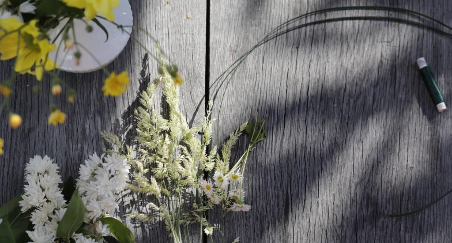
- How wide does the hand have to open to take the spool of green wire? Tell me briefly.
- It's about 0.7 inches across.
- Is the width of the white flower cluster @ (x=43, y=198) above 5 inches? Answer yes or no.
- No
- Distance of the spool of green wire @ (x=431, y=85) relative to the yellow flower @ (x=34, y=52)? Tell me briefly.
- Just about 24.6 inches.
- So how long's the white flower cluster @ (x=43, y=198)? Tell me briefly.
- My estimate is 5.0 inches.
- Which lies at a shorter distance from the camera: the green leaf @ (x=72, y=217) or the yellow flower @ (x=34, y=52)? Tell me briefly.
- The yellow flower is in front.
